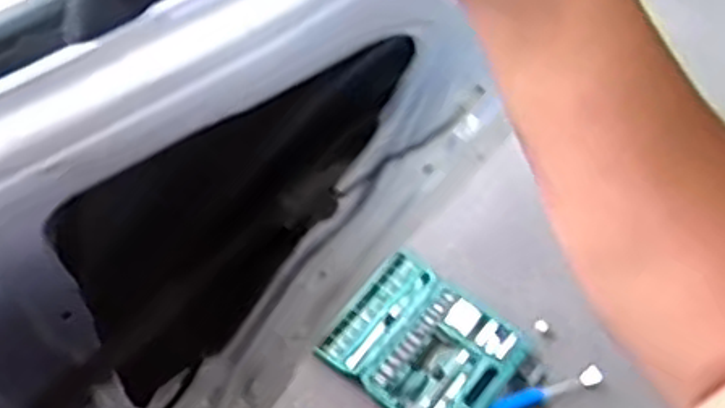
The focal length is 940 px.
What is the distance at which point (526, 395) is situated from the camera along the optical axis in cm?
152.8

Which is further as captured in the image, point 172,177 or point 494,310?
point 494,310

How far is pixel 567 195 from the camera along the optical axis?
395 mm

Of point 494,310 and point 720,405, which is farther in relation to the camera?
point 494,310

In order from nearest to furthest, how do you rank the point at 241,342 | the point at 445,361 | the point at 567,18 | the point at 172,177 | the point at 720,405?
the point at 567,18 < the point at 720,405 < the point at 172,177 < the point at 241,342 < the point at 445,361

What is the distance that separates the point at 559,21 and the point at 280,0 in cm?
14.3

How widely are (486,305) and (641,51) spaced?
1.261 meters

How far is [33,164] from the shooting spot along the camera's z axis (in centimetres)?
45.1

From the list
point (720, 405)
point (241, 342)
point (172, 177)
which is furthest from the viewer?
point (241, 342)

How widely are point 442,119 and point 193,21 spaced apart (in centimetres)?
27.0

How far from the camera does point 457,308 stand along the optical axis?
159.4 centimetres

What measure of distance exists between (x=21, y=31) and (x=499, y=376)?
4.024 feet

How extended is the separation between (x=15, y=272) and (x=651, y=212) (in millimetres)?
360

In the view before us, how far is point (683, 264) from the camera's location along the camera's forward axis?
0.391 meters

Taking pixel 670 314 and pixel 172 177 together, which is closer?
pixel 670 314

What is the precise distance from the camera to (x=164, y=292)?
0.682 meters

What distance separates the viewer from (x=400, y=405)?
1503 mm

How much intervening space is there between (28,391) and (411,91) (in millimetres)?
331

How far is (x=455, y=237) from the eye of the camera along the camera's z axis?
5.232 feet

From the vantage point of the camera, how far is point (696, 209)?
1.252 ft

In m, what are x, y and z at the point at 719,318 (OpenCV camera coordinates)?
(0.149, 0.048, 0.397)

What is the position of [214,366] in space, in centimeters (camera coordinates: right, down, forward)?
(-13.0, 14.3, 82.0)

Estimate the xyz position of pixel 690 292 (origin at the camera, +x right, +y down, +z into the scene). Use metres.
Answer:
(0.136, 0.037, 0.396)
